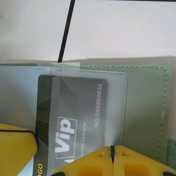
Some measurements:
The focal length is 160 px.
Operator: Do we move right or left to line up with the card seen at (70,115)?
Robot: left
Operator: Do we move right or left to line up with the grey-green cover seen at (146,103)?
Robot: right
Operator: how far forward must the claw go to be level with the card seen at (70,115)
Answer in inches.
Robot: 0.8 inches
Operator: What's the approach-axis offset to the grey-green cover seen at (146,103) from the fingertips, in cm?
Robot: 0.9 centimetres
